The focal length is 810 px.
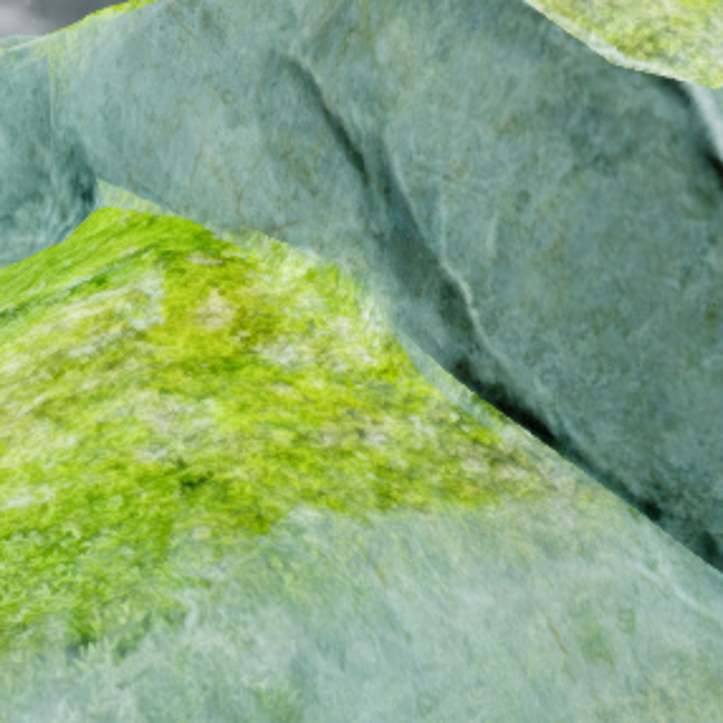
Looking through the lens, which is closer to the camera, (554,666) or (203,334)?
(554,666)

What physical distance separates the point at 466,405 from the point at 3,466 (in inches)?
38.6

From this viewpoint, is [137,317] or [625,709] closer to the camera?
[625,709]

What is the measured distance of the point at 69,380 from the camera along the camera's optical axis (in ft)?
5.94

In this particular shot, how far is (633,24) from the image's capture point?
162cm

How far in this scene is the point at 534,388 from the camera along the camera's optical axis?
1748mm

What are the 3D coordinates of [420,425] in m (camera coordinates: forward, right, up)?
(1.73, 0.12, -0.15)

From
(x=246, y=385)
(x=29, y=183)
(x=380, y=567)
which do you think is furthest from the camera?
(x=29, y=183)

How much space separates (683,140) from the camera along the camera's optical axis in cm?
148

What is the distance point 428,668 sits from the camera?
48.2 inches

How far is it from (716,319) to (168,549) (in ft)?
3.27

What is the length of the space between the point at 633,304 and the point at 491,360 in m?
0.35

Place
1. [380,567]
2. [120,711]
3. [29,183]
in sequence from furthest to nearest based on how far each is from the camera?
[29,183]
[380,567]
[120,711]

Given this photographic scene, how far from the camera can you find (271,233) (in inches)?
98.9

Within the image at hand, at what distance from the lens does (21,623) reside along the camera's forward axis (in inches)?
42.2

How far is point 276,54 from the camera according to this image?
96.8 inches

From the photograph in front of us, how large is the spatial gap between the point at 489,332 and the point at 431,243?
257mm

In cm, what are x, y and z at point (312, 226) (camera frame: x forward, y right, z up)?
(238, -14, 35)

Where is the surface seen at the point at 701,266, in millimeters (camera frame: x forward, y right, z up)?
(1460, 572, 144)

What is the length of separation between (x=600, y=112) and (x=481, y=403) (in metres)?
0.60

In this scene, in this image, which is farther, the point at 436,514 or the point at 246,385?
the point at 246,385

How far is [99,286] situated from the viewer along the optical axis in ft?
7.63

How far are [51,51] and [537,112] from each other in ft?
8.24
